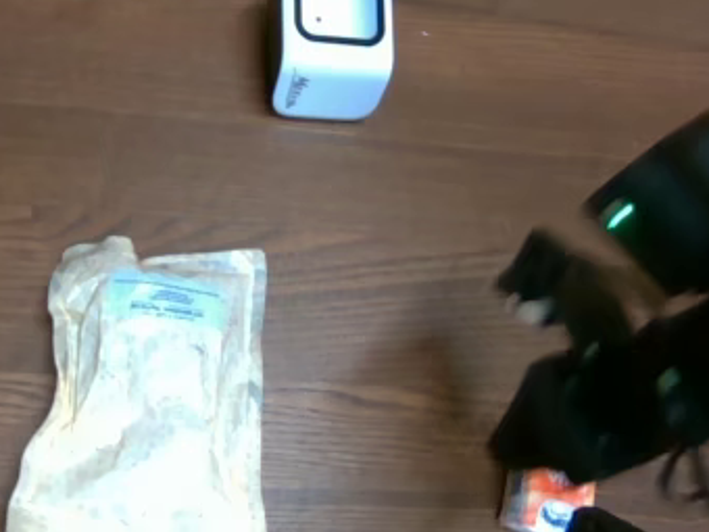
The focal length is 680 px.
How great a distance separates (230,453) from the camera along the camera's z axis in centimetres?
41.4

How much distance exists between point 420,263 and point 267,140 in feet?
0.509

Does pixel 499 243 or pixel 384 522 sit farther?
pixel 499 243

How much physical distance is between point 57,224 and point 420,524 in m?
0.324

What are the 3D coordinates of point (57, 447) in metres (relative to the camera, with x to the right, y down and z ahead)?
(-0.172, 0.106, 0.367)

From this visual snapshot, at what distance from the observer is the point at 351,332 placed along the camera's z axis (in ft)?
1.644

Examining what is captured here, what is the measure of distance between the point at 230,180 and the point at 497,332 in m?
0.236

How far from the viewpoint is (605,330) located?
38.5 centimetres

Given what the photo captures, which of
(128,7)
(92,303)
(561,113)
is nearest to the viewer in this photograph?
(92,303)

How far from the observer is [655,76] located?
73.9 cm

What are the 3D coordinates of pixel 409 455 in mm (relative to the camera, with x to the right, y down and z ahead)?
(36, 132, 478)

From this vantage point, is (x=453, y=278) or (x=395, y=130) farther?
(x=395, y=130)

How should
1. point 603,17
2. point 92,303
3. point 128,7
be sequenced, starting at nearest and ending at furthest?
point 92,303 < point 128,7 < point 603,17

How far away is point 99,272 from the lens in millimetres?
411

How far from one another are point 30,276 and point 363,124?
301mm

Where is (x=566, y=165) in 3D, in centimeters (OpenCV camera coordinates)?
(18.3, -8.8, 64.6)

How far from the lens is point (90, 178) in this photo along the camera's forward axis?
476 mm

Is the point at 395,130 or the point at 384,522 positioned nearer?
the point at 384,522

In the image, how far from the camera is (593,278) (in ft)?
1.325

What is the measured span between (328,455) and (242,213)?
0.188m

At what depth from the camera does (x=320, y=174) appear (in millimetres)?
549

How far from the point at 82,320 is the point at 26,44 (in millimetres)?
249

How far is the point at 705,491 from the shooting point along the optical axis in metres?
0.544
